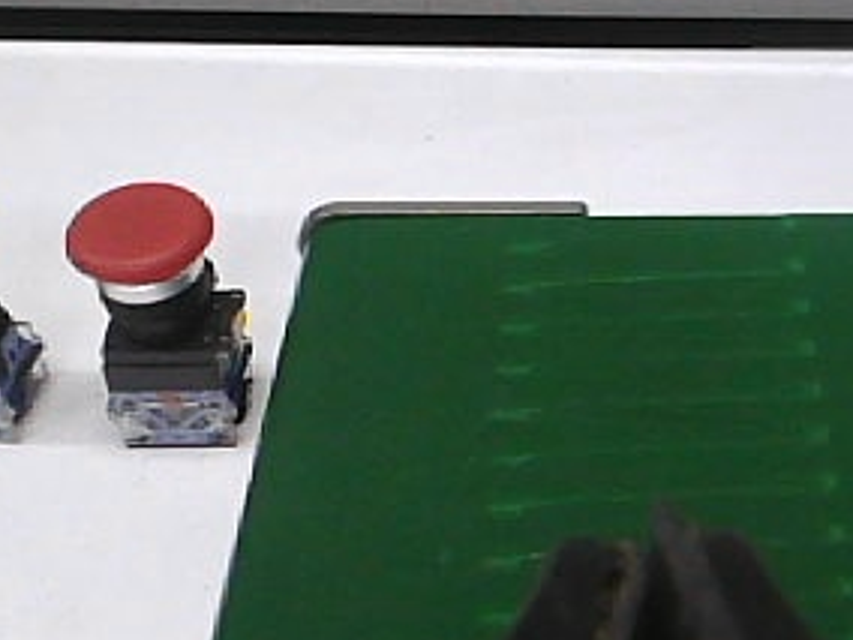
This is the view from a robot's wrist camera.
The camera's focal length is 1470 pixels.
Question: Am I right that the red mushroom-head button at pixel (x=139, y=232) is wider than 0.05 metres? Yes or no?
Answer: no

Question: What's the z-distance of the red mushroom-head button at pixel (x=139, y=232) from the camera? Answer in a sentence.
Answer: It's roughly 0.396 metres from the lens.

